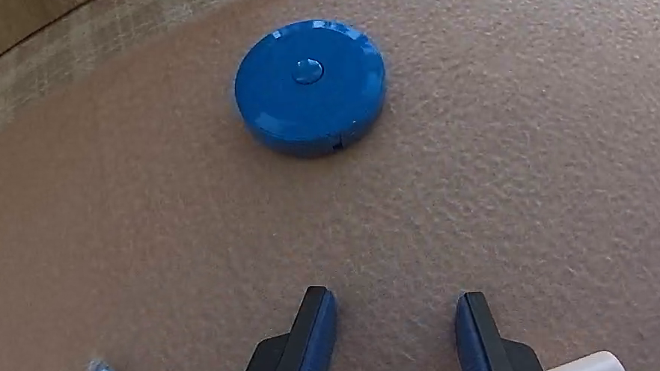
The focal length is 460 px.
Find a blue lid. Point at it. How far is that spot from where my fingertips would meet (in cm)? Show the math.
Where the fingertips would meet: pixel (394, 302), depth ≈ 13.1 cm
Blue lid: pixel (310, 81), depth ≈ 14.4 cm
Ahead = object depth - fingertip depth = 14.4 - 13.1 = 1.3 cm
Right of the fingertips ≈ -2.7 cm
Down from the fingertips ≈ -6.7 cm
Distance = √(ahead² + right² + down²) = √(1.3² + (-2.7)² + (-6.7)²) = 7.3 cm
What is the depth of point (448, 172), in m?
0.146
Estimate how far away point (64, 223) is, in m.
0.135
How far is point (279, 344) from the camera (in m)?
0.097
